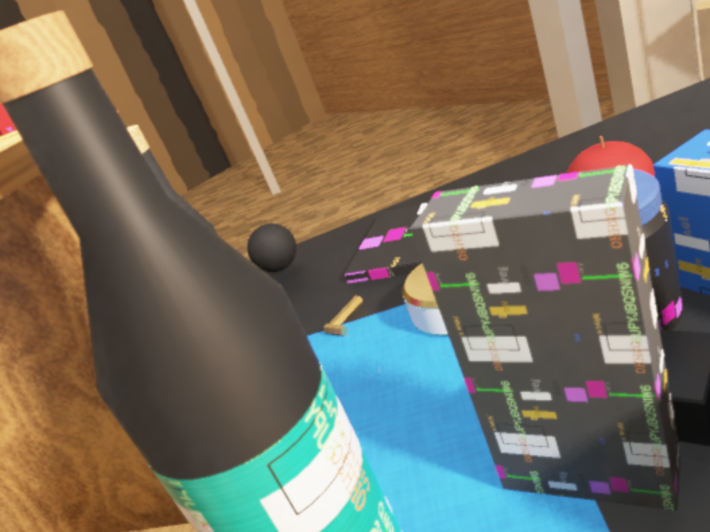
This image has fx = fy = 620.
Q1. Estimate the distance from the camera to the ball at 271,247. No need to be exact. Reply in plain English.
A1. Estimated at 70 cm.

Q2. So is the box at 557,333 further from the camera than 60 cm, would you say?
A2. No

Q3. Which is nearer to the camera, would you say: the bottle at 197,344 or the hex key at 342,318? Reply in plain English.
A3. The nearer one is the bottle.

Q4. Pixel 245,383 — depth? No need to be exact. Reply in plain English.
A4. Depth: 21 cm.

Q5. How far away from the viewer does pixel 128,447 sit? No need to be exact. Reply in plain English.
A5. Depth: 37 cm.

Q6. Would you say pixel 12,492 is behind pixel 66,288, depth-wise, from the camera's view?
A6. Yes

